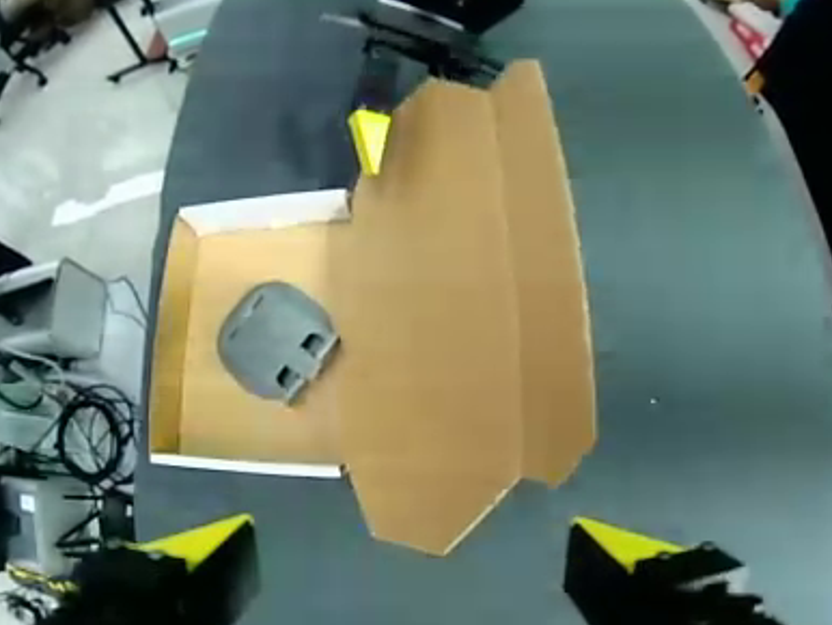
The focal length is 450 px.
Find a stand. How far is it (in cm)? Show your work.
Pixel: (281, 335)
Endpoints: (240, 385), (310, 298)
Apparent size = √((310 - 240)² + (385 - 298)²) = 112 px
Physical size ≈ 8.4 cm
Depth = focal length · physical size / apparent size = 450 · 8.4 / 112 = 33.8 cm
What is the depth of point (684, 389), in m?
0.317
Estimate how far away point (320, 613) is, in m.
0.290
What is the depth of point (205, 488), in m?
0.313
